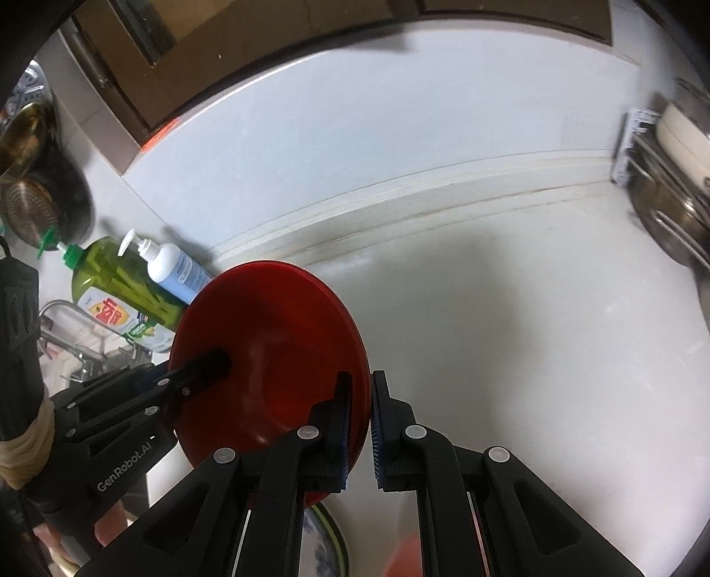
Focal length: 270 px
Which is farther away in this picture, the surface at <200, 211> or the surface at <342, 106>? The surface at <200, 211>.
Determine whether the surface at <307, 163> is positioned at a distance of less than 10 centimeters from the camera. True or false? False
Estimate the camera's range to the surface at <443, 362>. Use cm. It's roughly 25.6 centimeters from the lens.
is the surface at <201, 150> closer than 14 centimeters to the camera
True or false? False
